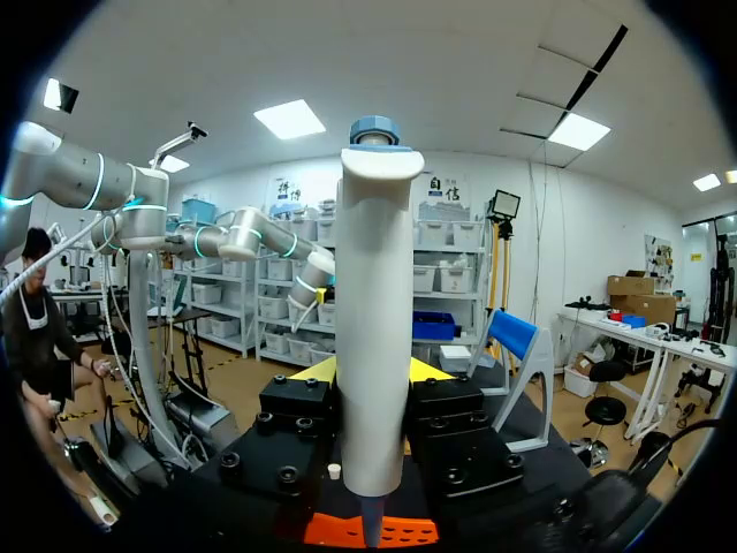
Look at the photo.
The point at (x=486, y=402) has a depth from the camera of 0.56 m.
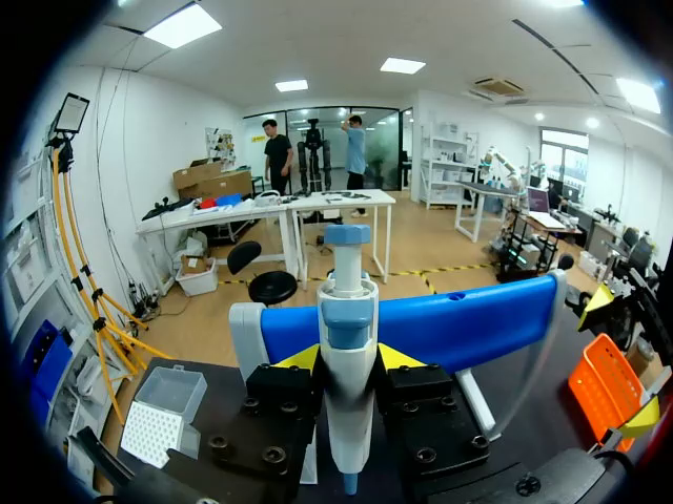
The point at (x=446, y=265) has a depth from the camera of 2.22 m.
